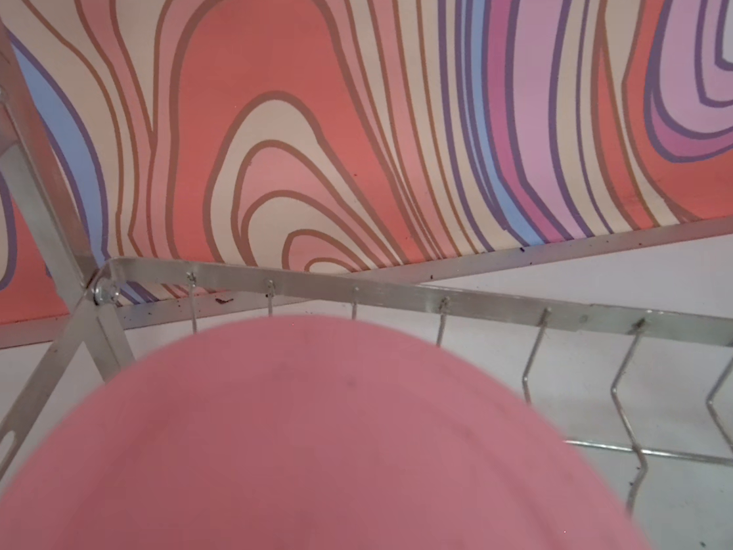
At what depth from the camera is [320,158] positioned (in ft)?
0.88

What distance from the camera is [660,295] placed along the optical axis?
0.32 m

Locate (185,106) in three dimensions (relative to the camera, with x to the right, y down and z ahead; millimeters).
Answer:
(-95, -82, 221)

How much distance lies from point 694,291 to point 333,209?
233 millimetres

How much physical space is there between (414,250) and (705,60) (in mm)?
200

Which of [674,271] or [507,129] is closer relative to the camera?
[507,129]

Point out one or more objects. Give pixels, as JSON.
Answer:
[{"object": "pink cup", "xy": [324, 518]}]

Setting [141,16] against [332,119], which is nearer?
[141,16]

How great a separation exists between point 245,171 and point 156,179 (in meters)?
0.05

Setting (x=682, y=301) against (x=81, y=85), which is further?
(x=682, y=301)

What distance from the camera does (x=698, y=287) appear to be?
1.086 feet

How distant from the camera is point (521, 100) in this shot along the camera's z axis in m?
0.29

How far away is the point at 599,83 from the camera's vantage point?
31.0 centimetres

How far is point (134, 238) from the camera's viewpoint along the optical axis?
0.25 metres

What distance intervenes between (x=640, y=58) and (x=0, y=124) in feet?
1.11

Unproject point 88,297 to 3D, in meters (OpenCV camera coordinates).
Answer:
(-0.101, 0.007, 0.144)

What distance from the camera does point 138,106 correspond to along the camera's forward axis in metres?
0.21

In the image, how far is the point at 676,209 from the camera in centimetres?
40.5
